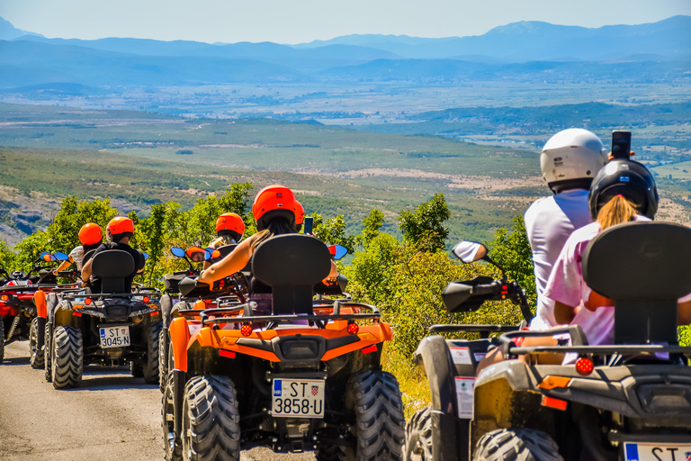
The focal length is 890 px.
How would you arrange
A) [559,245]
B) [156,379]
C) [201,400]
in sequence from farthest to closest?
[156,379] → [201,400] → [559,245]

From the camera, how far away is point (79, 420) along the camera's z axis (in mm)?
9172

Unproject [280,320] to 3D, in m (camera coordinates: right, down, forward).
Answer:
(-0.43, 0.60, 5.92)

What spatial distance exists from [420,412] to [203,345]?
1591 millimetres

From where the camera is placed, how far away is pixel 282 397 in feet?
19.4

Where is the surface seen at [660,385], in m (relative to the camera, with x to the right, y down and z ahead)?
(1.23, 0.60, 3.46)

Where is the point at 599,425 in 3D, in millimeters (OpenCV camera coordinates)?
(1115, 854, 3902)

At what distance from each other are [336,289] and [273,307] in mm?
2162

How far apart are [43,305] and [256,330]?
851cm

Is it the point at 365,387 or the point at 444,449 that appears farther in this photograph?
the point at 365,387

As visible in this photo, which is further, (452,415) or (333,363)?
(333,363)

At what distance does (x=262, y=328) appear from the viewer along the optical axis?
6211 mm

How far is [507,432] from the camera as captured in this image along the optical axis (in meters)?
3.88

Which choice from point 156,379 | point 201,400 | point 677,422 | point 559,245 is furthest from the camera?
point 156,379

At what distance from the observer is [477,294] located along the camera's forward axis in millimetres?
4832

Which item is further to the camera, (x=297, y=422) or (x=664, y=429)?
(x=297, y=422)

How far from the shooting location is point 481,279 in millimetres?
4863

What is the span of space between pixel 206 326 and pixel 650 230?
3.54 metres

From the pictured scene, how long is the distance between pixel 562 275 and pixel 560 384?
1.85 ft

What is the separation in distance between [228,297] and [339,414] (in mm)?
2969

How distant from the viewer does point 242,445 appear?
20.3ft

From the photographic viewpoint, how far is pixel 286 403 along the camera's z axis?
591 centimetres

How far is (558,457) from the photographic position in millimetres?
3748
